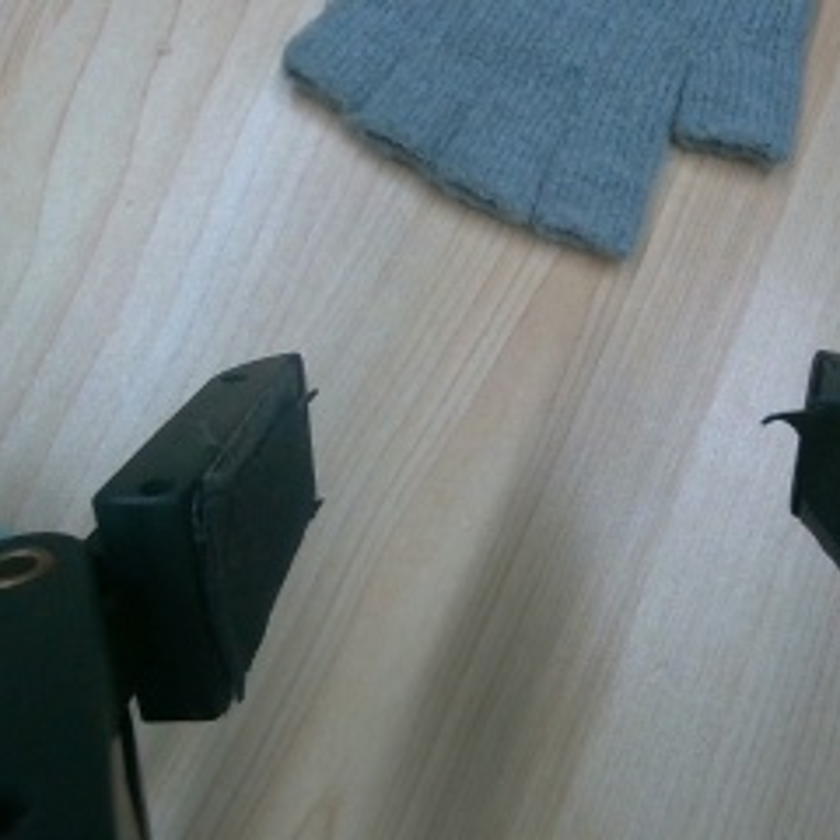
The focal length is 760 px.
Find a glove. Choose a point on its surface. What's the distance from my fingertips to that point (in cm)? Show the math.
Where the fingertips would meet: pixel (541, 387), depth ≈ 10.8 cm
Glove: pixel (530, 96), depth ≈ 17.8 cm
Ahead = object depth − fingertip depth = 17.8 − 10.8 = 7.0 cm
Right of the fingertips ≈ 0.1 cm
Down from the fingertips ≈ -7.2 cm
Straight-line distance = √(ahead² + right² + down²) = √(7.0² + 0.1² + (-7.2)²) = 10.0 cm
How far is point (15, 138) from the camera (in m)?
0.171
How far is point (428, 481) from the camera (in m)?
0.162
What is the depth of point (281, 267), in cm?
16.9
